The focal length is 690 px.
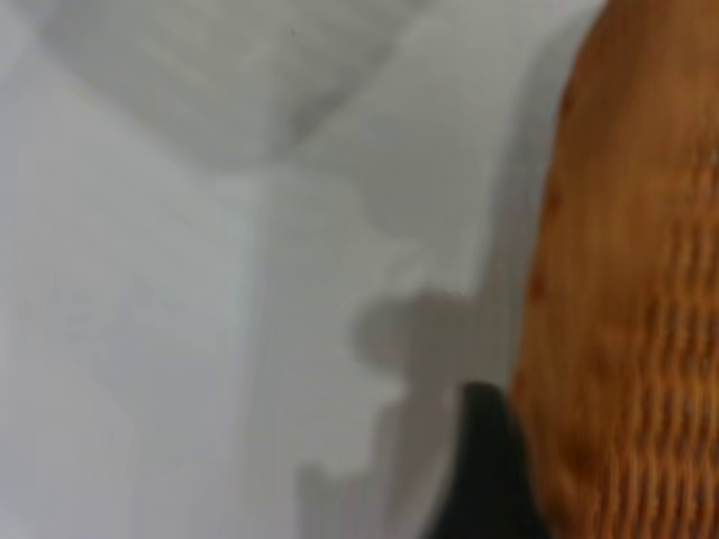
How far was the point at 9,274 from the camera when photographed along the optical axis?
0.905 ft

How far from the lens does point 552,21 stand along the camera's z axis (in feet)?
0.875

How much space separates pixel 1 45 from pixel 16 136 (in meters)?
0.039

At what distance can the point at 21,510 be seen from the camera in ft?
0.872

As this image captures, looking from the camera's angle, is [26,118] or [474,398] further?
[26,118]

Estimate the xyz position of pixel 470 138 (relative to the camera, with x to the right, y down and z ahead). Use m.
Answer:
(0.040, -0.054, 0.265)

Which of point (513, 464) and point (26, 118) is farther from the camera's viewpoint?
point (26, 118)

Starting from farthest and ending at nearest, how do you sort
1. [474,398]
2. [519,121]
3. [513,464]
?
[519,121] → [474,398] → [513,464]

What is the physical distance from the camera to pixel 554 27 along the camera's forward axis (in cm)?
26.6

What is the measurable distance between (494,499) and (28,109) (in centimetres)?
26.5

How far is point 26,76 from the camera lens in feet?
0.928

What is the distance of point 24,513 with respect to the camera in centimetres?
26.5

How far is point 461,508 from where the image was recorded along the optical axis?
89mm

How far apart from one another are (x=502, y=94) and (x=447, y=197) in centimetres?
4.5

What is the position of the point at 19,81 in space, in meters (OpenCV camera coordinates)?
(-0.141, -0.080, 0.283)

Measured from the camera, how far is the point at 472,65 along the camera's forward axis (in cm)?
26.8

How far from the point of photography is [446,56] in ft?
0.884

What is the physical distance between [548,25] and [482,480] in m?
0.219

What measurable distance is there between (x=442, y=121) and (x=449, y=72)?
2.0cm

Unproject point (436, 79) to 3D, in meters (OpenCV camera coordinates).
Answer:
(0.027, -0.077, 0.269)

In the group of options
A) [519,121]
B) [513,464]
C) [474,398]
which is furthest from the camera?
[519,121]
